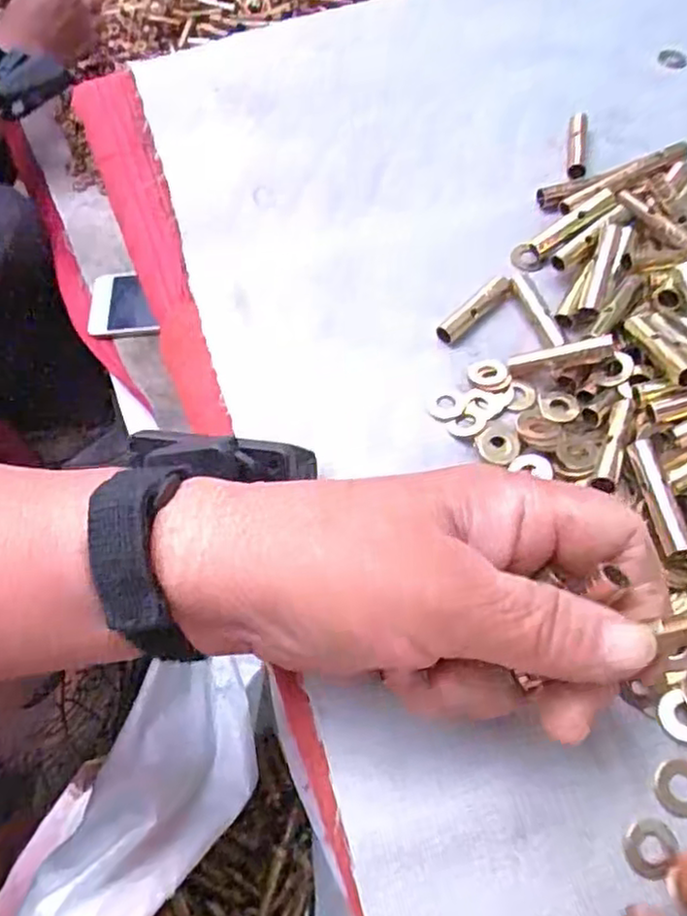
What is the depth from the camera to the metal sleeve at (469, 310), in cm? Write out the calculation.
Edges: (440, 341), (510, 279)
Real size across the view: about 4.3 cm
Size in the image = sqrt((510 - 440)^2 + (341 - 279)^2) = 94 px
Focal length: about 690 px
Depth = focal length * real size / size in the image = 690 * 4.3 / 94 = 31.6 cm
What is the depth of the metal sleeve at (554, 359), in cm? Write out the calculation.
Edges: (508, 369), (614, 346)
Real size across the view: about 4.7 cm
Size in the image = sqrt((614 - 508)^2 + (369 - 346)^2) = 108 px
Depth = focal length * real size / size in the image = 690 * 4.7 / 108 = 30.0 cm
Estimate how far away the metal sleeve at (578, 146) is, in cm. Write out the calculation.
Edges: (577, 112), (575, 180)
Real size across the view: about 3.7 cm
Size in the image = sqrt((577 - 575)^2 + (180 - 112)^2) = 68 px
Depth = focal length * real size / size in the image = 690 * 3.7 / 68 = 37.5 cm
